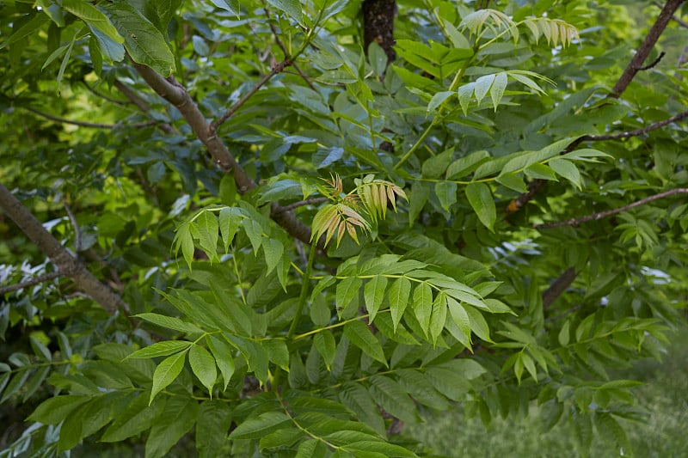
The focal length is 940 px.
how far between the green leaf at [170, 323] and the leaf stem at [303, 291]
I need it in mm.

185 millimetres

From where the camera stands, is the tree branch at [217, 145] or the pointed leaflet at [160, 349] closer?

the pointed leaflet

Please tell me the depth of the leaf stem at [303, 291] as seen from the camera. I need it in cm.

115.4 centimetres

